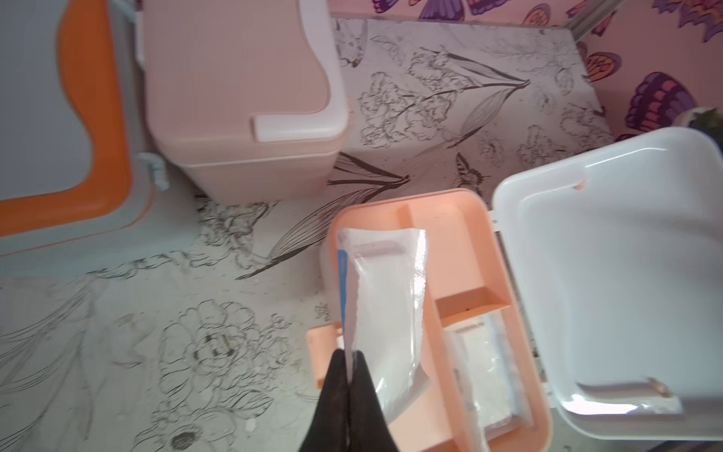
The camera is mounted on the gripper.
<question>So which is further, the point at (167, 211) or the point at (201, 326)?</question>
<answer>The point at (201, 326)</answer>
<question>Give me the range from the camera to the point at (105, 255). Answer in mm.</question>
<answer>244 millimeters</answer>
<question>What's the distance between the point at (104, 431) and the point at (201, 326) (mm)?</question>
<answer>118 millimeters</answer>
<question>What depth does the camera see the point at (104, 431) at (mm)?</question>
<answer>248 millimeters</answer>
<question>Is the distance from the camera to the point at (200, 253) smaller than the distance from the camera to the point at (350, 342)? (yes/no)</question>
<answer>No</answer>
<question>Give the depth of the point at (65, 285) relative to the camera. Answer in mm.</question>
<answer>267 millimeters</answer>
